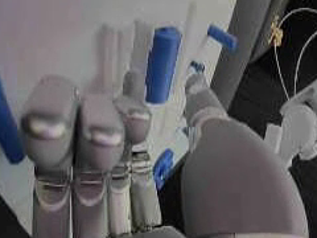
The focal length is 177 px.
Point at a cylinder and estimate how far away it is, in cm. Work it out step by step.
Pixel: (164, 64)
Endpoints: (148, 62), (174, 67)
Apparent size = sqrt((174 - 148)^2 + (67 - 62)^2) = 26 px
Real size ≈ 2.4 cm
Distance from the camera = focal length * real size / apparent size = 177 * 2.4 / 26 = 16.3 cm
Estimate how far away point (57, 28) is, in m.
0.093
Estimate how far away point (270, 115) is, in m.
1.640
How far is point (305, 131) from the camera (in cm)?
26.1
